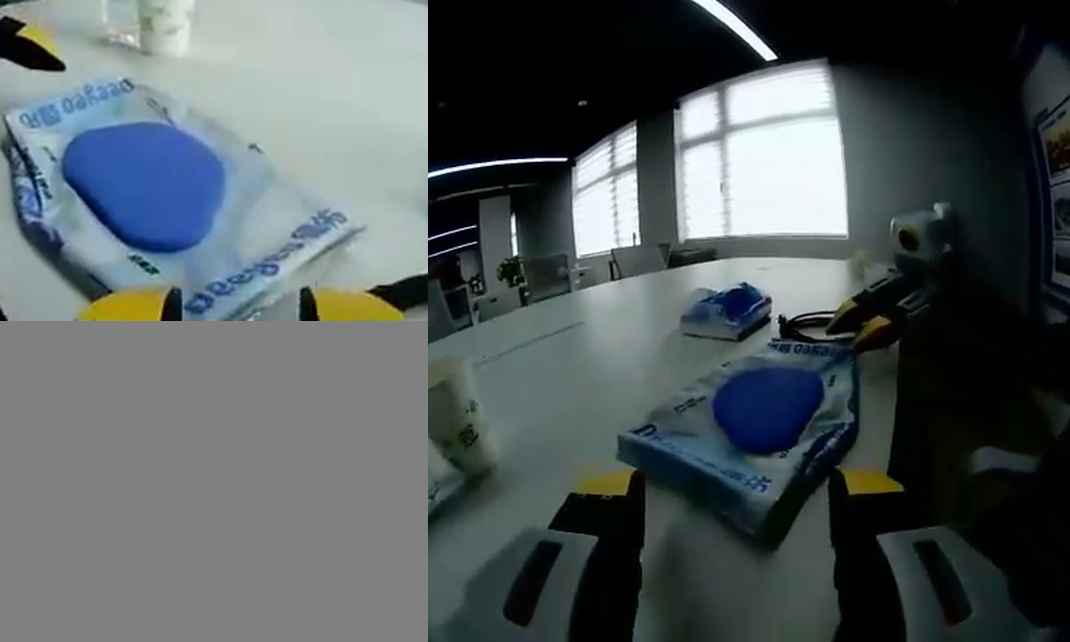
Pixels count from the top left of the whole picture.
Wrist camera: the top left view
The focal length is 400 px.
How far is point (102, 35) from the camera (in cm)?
50.1
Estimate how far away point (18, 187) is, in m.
0.19
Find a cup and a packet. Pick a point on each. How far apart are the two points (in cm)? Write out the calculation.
Cup: pixel (164, 12), depth ≈ 40.4 cm
Packet: pixel (160, 190), depth ≈ 19.7 cm
Difference in the image plane ≈ 14.9 cm
Depth difference = 40.4 − 19.7 = 20.7 cm
Straight-line distance = √(difference in the image plane² + depth difference²) = √(14.9² + 20.7²) = 25.5 cm
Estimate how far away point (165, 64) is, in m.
0.41
